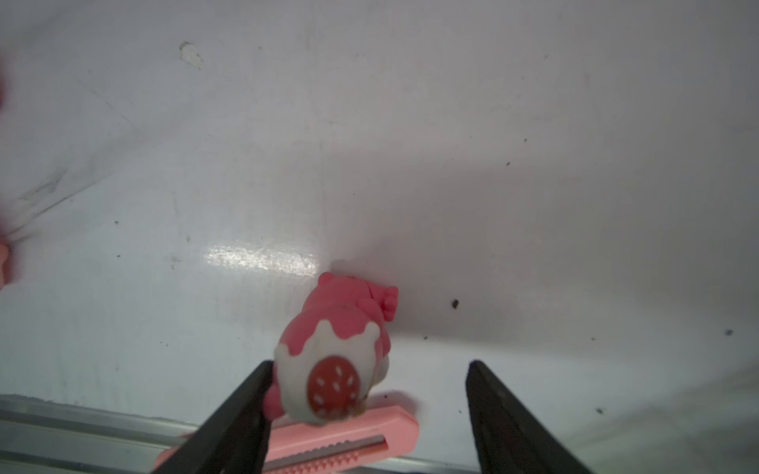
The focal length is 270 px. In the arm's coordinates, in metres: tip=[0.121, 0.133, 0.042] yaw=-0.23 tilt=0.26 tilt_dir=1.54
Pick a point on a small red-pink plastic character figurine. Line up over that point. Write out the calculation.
Small red-pink plastic character figurine: at (333, 348)
Going straight down, the gripper lands at: (376, 322)
Error right in the picture ≈ -0.010 m
Error up in the picture ≈ 0.025 m, after correcting for the viewing angle (in raw pixels, the point is below the landing spot)
Picture right, in the arm's axes = (cos(yaw), sin(yaw)) = (cos(-0.23), sin(-0.23)) = (0.974, -0.228)
Picture up, in the arm's axes = (-sin(yaw), cos(yaw)) = (0.228, 0.974)
Move = error right * picture right + error up * picture up = -0.010 * (0.974, -0.228) + 0.025 * (0.228, 0.974) = (-0.004, 0.027) m
Target = tip + move = (0.121, 0.133) + (-0.004, 0.027) = (0.117, 0.160) m
Length of the move = sqrt((-0.004)^2 + 0.027^2) = 0.027 m
Lined up before moving (within 0.02 m)? 0.027 >= 0.02, so no
